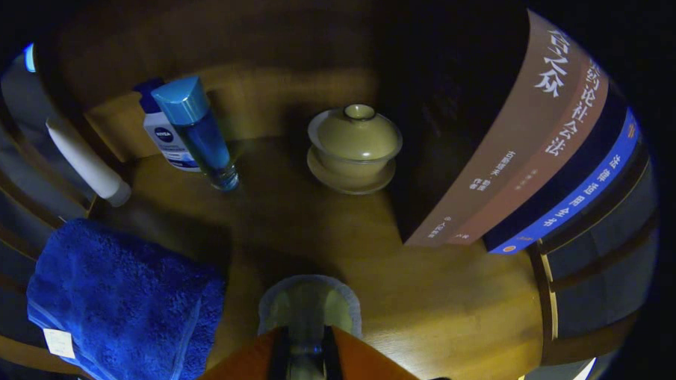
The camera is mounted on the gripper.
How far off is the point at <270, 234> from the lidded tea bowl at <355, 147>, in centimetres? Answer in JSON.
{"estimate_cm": 11.2}
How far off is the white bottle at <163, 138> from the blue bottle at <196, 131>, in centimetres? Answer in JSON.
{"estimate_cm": 7.4}
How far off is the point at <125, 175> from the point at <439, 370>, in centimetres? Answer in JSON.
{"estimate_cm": 44.3}
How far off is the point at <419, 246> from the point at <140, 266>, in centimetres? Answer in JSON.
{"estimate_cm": 22.7}
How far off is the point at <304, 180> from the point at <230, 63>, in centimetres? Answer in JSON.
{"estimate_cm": 15.6}
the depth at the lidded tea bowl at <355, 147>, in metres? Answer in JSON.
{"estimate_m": 0.189}
